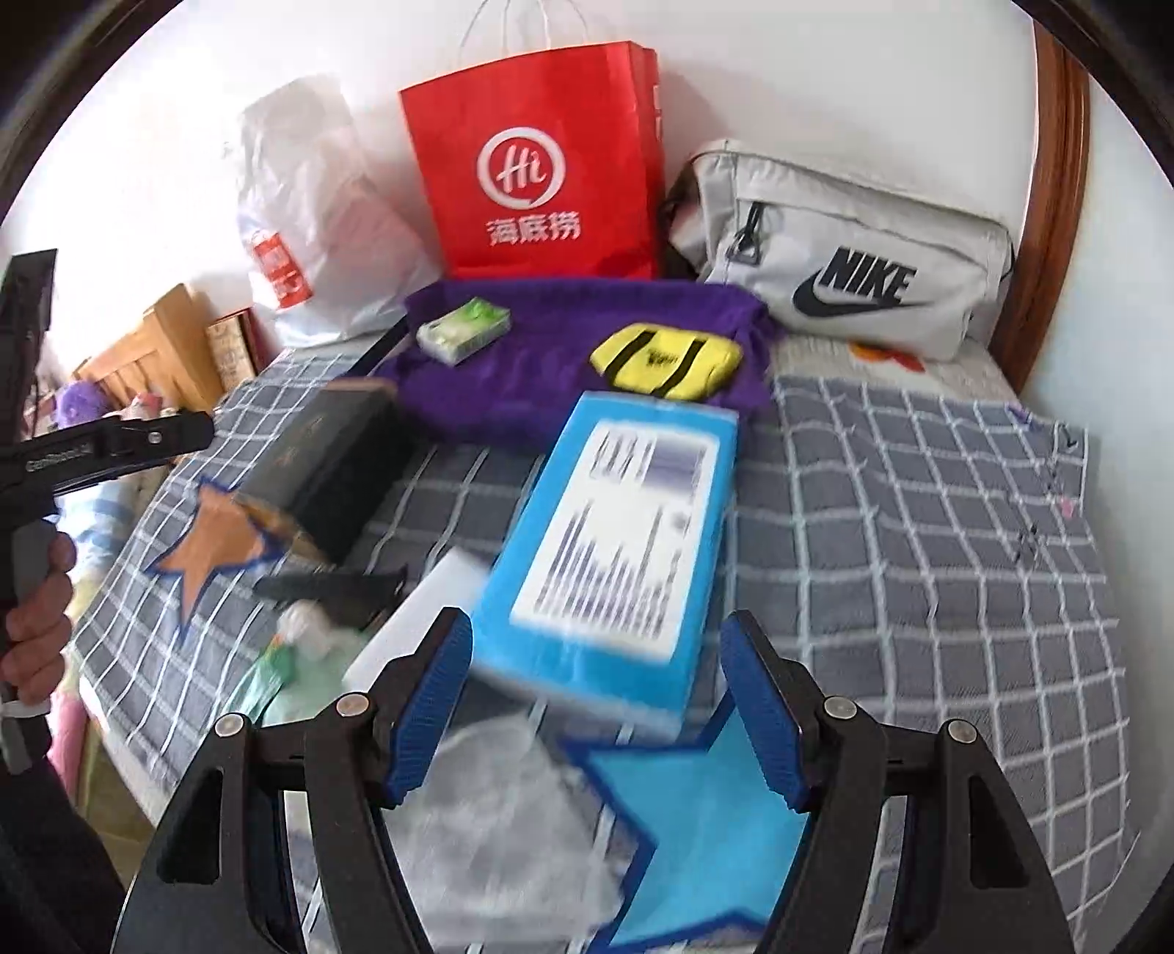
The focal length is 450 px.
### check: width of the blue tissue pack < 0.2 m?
yes

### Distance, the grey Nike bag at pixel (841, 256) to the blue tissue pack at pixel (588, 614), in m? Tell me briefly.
About 0.363 m.

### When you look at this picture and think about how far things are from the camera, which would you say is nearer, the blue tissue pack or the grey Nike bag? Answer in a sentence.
I'd say the blue tissue pack.

